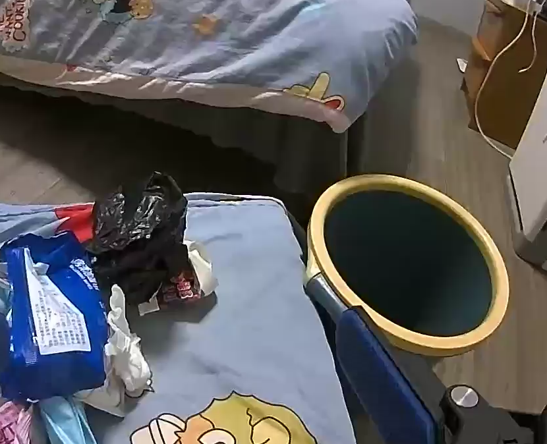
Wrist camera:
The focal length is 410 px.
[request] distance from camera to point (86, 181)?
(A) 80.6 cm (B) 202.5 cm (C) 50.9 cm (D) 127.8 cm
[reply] (A)
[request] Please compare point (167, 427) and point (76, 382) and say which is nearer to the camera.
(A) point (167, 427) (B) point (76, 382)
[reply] (B)
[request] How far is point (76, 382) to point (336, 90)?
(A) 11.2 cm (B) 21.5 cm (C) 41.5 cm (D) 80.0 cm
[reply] (C)
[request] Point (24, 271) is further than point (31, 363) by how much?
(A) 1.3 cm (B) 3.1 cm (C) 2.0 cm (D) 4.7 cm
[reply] (D)
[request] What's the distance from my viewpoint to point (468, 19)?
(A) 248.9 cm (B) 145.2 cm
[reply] (A)
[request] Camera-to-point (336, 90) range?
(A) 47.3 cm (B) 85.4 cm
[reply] (A)
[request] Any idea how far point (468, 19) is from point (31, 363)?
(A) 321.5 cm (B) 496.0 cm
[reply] (A)
